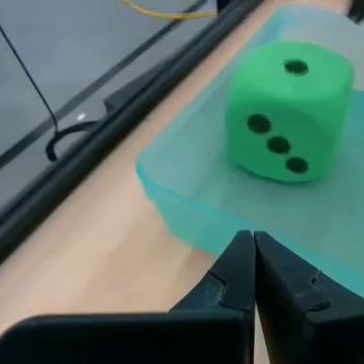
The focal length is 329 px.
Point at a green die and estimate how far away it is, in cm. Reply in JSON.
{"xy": [289, 109], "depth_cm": 20.4}
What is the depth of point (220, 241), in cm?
20.5
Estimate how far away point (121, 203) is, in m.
0.25
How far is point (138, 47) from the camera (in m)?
1.98
